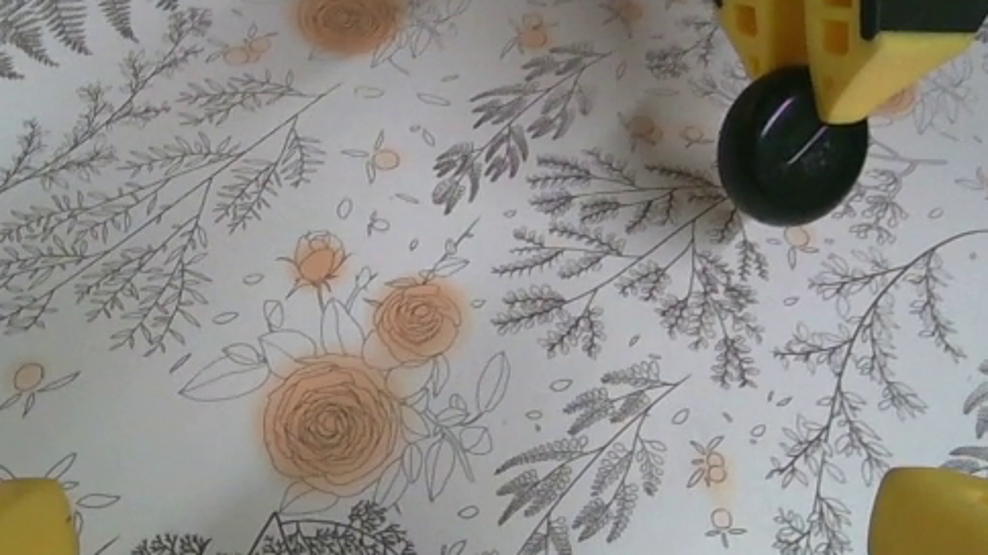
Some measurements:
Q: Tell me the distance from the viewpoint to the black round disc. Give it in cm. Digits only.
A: 23.3
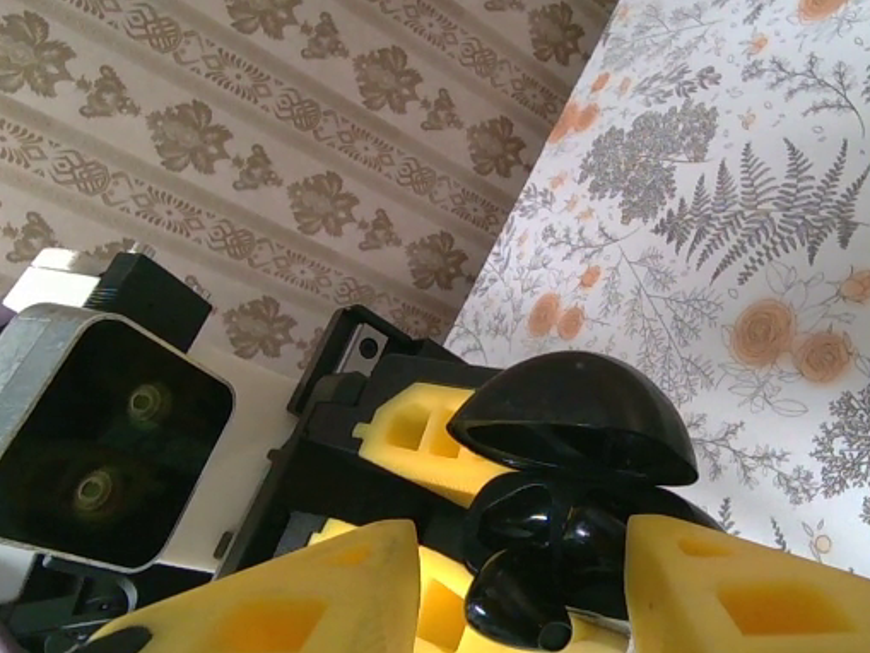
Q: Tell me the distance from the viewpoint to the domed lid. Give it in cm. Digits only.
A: 9.9
